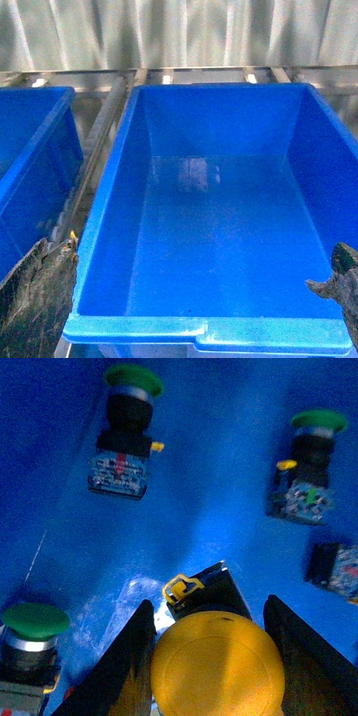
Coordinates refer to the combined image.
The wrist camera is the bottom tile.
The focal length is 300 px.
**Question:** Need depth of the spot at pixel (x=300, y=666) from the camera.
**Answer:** 7.6 centimetres.

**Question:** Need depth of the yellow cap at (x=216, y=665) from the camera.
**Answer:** 7.6 centimetres.

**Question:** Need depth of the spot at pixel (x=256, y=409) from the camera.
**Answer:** 22.6 centimetres.

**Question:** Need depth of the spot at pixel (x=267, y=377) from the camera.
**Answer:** 23.0 centimetres.

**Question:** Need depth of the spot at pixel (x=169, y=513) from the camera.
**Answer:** 20.8 centimetres.

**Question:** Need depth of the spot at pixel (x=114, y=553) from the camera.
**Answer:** 20.0 centimetres.

